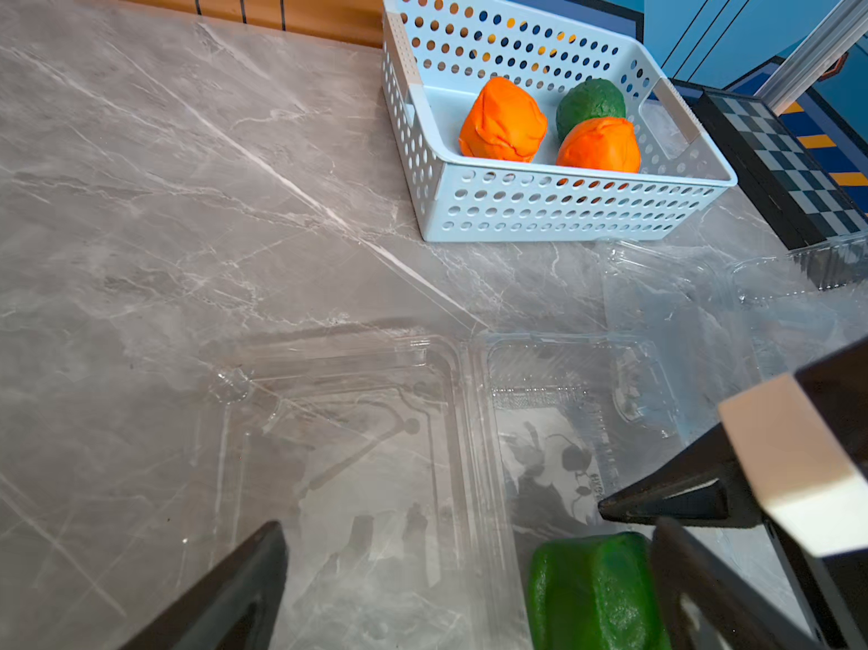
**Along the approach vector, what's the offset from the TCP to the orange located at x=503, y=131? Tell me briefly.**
28.7 cm along the approach axis.

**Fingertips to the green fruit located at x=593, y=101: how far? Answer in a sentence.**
It measures 40.0 cm.

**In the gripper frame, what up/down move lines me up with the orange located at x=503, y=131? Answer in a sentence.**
It's 8.5 cm up in the gripper's frame.

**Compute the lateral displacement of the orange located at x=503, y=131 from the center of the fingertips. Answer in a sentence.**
It's 2.5 cm to the right.

